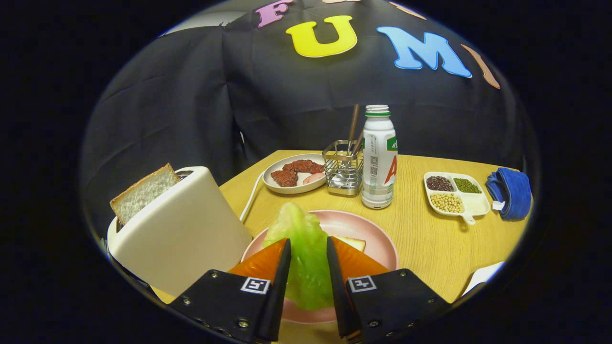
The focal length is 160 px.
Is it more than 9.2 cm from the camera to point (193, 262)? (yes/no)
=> Yes
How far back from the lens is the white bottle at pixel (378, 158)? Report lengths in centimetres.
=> Close to 22.1 cm.
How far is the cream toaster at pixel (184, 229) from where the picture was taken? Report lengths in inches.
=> I'd estimate 4.7 in.
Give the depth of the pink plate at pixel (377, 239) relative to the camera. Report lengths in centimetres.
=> The pink plate at pixel (377, 239) sits about 18.6 cm away.
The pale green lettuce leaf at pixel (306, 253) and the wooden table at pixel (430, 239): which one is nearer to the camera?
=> Pretty sure it's the pale green lettuce leaf.
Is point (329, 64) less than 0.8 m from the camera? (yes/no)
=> Yes
